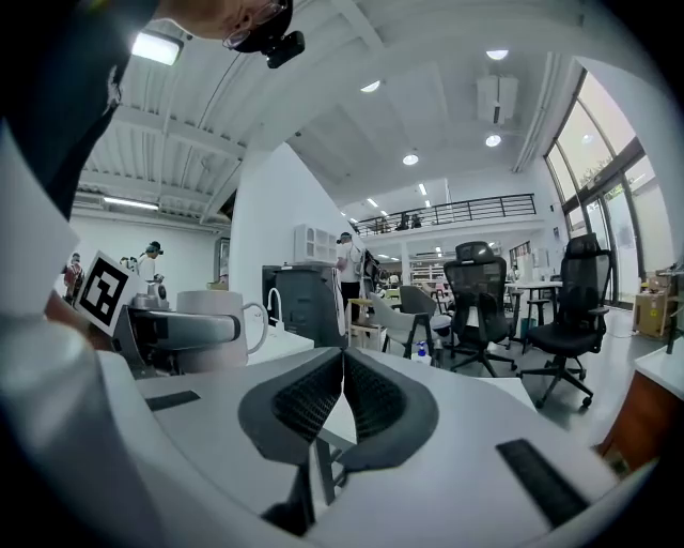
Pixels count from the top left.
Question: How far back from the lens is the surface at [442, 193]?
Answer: It's about 616.6 centimeters away.

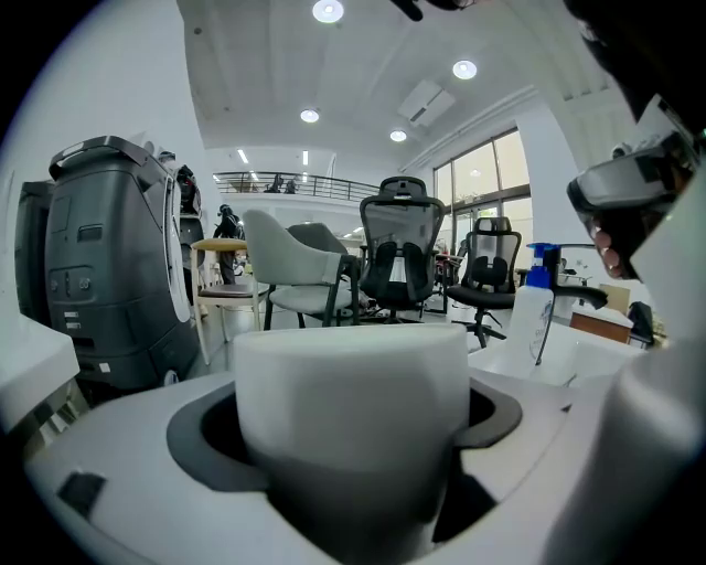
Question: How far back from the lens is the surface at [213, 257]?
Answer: It's about 250.5 centimeters away.

